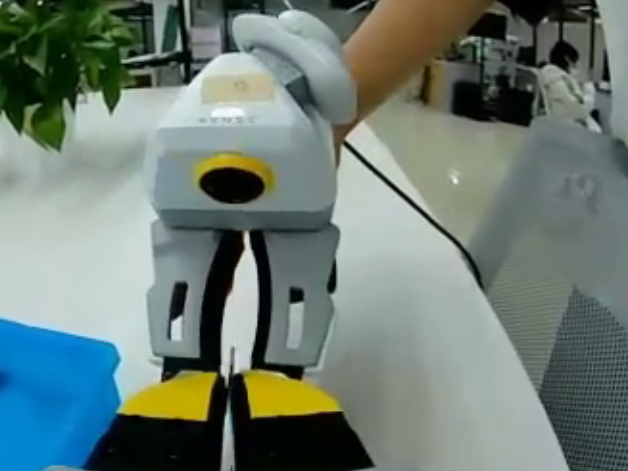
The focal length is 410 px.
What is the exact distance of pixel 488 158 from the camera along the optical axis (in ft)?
12.32

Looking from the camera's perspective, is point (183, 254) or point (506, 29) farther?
point (506, 29)

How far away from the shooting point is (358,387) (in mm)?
248

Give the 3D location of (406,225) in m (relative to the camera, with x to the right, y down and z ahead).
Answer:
(0.106, -0.009, 0.459)

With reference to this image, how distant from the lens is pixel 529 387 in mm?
241

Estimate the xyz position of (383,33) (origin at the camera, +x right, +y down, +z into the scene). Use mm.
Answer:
(50, -127, 238)

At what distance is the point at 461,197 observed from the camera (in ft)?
9.39

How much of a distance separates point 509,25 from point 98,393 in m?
5.96

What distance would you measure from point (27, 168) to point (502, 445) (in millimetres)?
781

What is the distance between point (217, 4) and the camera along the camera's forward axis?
4.92 m

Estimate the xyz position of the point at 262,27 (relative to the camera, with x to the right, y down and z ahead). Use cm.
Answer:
(-1.7, -8.0, 14.1)

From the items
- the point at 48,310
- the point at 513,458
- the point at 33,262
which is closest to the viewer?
the point at 513,458

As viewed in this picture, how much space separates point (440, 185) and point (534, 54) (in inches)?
127.79

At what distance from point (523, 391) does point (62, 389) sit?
0.30 metres

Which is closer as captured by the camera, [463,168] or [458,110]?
[463,168]

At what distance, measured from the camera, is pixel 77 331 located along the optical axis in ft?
0.87

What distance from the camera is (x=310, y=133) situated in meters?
0.14

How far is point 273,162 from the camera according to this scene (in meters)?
0.13

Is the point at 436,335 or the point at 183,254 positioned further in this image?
the point at 436,335

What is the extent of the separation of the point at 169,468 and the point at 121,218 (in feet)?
1.43

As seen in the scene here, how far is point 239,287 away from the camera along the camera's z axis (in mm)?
340

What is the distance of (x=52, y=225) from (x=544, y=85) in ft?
8.13

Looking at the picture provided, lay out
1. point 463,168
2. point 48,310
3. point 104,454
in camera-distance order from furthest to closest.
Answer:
point 463,168 > point 48,310 > point 104,454
